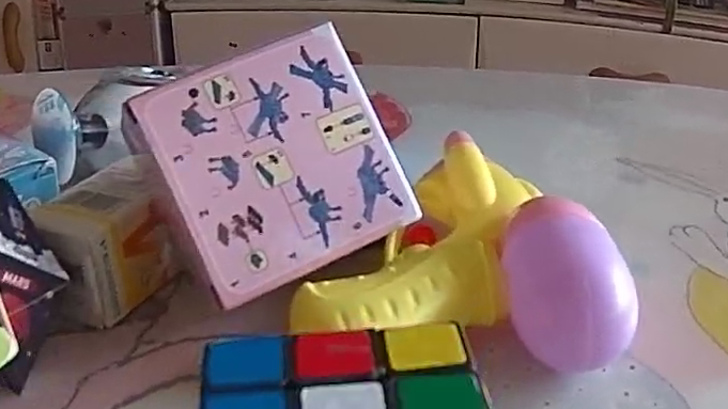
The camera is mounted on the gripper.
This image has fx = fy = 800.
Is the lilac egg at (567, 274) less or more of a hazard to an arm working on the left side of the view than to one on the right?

less

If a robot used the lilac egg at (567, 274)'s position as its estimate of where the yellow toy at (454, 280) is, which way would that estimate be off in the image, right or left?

right

